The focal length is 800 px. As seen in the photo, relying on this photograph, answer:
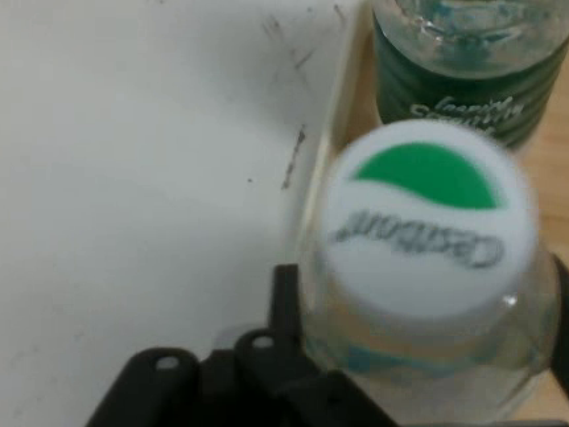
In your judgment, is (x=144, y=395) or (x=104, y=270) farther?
(x=104, y=270)

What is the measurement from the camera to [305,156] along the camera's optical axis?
0.32 metres

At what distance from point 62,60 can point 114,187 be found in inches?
2.64

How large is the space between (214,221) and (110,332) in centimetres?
5.9

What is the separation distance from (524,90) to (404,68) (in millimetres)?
35

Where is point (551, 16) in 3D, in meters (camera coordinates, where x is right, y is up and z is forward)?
(0.067, 0.050, 0.203)

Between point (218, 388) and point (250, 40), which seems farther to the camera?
point (250, 40)

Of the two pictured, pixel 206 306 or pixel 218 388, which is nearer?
pixel 218 388

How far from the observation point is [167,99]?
0.34 m

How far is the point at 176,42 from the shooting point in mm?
349

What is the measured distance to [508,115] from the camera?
24.5 centimetres

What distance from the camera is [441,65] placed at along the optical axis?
0.22 m

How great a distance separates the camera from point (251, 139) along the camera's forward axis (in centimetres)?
32.9

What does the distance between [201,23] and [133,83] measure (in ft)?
0.13

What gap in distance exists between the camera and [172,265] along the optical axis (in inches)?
12.44

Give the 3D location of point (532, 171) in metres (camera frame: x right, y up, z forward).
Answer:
(0.093, 0.016, 0.299)

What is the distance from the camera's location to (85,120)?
1.123ft

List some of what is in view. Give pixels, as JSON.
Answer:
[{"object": "green-and-white cap", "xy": [427, 221]}]
